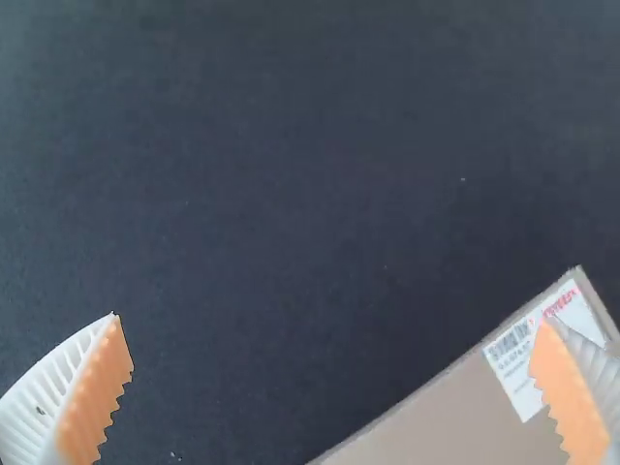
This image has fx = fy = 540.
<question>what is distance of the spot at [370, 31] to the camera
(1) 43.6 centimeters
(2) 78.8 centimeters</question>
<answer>1</answer>
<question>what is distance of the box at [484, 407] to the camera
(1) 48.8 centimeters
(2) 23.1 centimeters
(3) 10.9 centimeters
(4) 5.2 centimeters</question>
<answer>2</answer>
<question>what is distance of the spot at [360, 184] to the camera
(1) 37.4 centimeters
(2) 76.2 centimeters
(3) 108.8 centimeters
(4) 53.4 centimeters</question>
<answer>1</answer>
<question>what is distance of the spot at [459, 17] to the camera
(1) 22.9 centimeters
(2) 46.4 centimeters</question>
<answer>2</answer>
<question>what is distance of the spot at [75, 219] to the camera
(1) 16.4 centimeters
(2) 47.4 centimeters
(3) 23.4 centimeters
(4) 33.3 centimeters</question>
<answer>4</answer>
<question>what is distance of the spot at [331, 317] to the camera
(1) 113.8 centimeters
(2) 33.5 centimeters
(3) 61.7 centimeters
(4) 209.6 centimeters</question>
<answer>2</answer>
